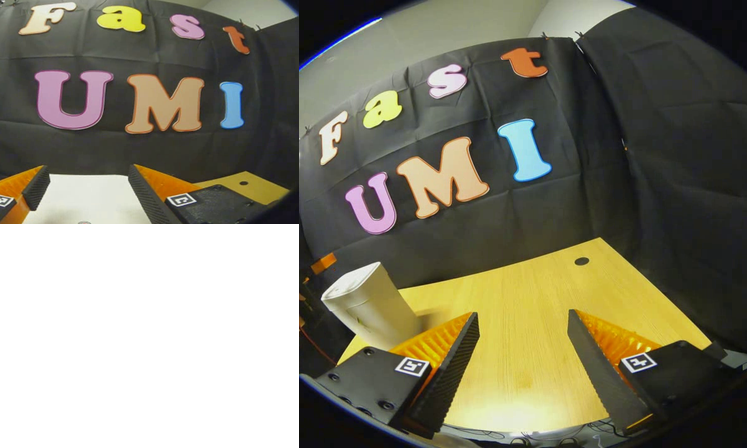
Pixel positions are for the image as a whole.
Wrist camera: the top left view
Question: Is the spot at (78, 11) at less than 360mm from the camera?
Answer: no

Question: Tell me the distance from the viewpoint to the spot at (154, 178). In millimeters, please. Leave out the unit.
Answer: 125

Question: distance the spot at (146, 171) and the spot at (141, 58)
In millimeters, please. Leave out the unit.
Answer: 588

